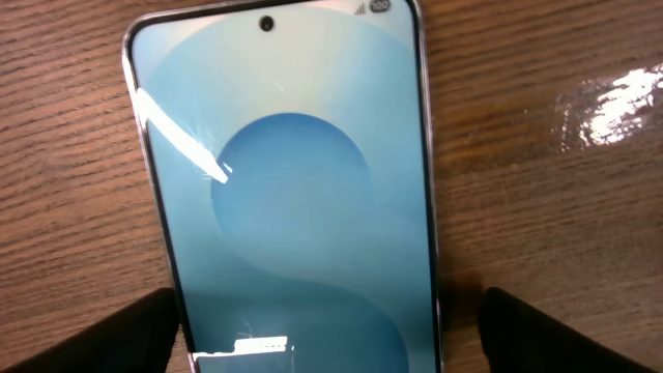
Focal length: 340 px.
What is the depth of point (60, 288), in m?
0.098
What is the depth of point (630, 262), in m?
0.096
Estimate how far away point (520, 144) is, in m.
0.090
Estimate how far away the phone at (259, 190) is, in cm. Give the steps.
True size ≈ 7.3 cm
Endpoints: (155, 196), (431, 182)
Size in pixels = √((431 - 155)² + (196 - 182)²) = 276 px
Distance from the camera = focal length × true size / size in pixels = 340 × 7.3 / 276 = 9.0 cm
